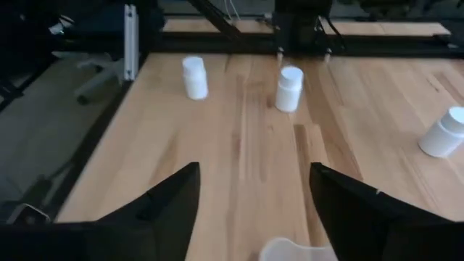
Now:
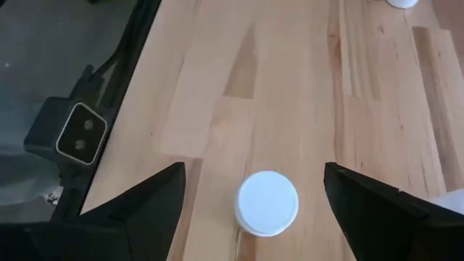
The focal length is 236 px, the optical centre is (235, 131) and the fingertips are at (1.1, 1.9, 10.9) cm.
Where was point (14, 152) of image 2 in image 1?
out of view
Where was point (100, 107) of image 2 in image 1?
[47, 204]
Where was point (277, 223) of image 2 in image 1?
out of view
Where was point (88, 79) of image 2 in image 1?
[41, 183]
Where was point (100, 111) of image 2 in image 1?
[45, 207]
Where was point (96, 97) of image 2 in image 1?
[44, 197]
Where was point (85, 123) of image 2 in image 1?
[28, 219]
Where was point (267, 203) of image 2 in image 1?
out of view
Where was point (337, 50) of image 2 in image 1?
[237, 146]
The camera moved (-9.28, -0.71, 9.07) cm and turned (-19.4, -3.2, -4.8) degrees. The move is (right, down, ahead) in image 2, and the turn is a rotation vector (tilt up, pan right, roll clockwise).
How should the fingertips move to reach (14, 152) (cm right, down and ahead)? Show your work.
Match in image 1: out of view, so can't triangulate
Depth ≈ 21.4 cm
Right of the camera ≈ -20.4 cm
Down from the camera ≈ 2.0 cm
From the fingertips = (right, down, depth) − fingertips = (-20.4, 2.0, 21.4) − (1.1, 1.9, 10.9) = (-21.5, 0.1, 10.5) cm
Between the fingers? no
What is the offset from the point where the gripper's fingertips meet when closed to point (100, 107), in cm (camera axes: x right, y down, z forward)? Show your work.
Match in image 1: (47, 204)
Lens distortion: small, but the shift is too small to rely on once the turn is undone
Depth ≈ 23.3 cm
Right of the camera ≈ -13.5 cm
Down from the camera ≈ -2.4 cm
From the fingertips = (right, down, depth) − fingertips = (-13.5, -2.4, 23.3) − (1.1, 1.9, 10.9) = (-14.6, -4.3, 12.4) cm
Between the fingers? no
